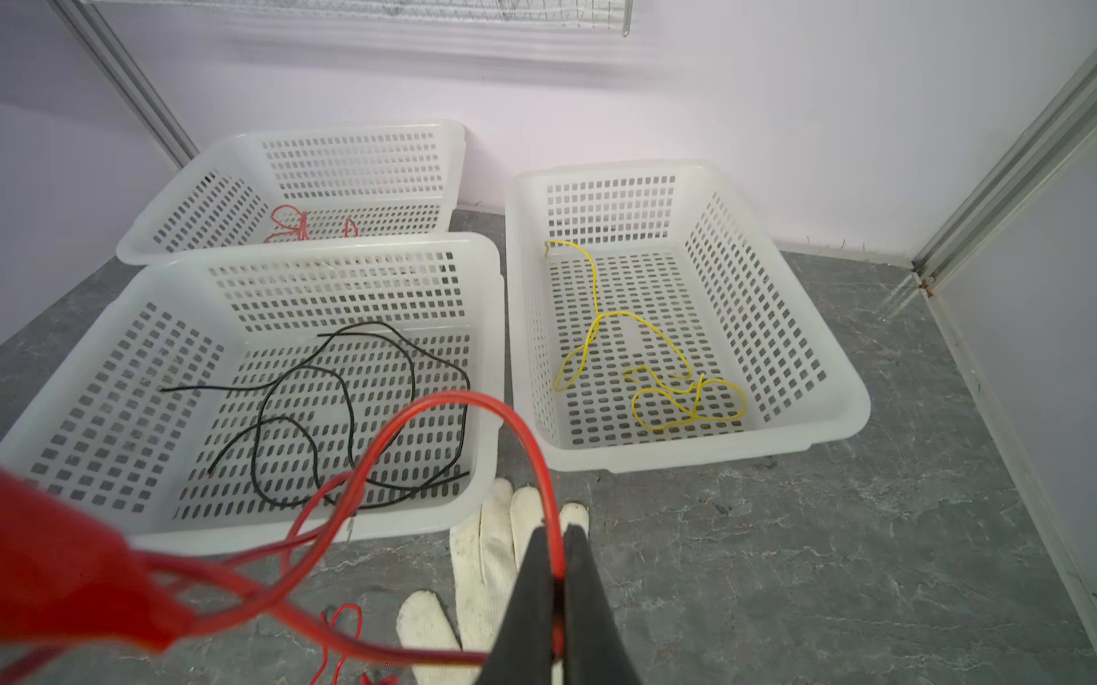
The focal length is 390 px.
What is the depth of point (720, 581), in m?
0.307
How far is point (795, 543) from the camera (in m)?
0.322
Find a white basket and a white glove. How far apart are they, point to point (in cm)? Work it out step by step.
White basket: at (691, 267), depth ≈ 49.7 cm
White glove: at (489, 538), depth ≈ 31.3 cm
Difference across the image ≈ 32.8 cm
Depth difference = 49.7 - 31.3 = 18.4 cm
Distance = sqrt(difference across the image^2 + depth difference^2) = sqrt(32.8^2 + 18.4^2) = 37.6 cm
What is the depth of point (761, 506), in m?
0.339
